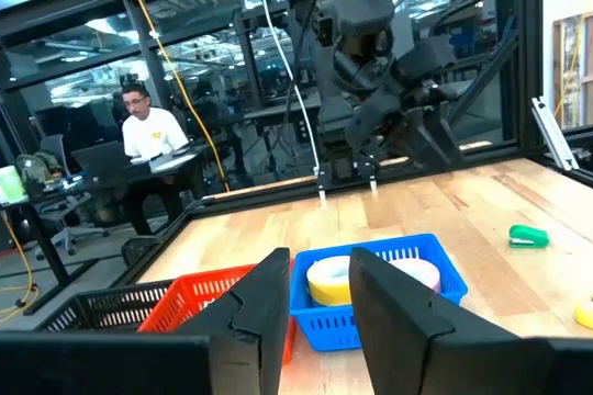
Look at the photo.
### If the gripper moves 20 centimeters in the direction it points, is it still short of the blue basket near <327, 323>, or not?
nope

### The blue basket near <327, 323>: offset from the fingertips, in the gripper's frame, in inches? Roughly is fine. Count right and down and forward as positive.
1, 6, 6

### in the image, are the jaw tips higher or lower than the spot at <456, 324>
higher

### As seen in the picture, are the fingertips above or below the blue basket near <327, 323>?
above

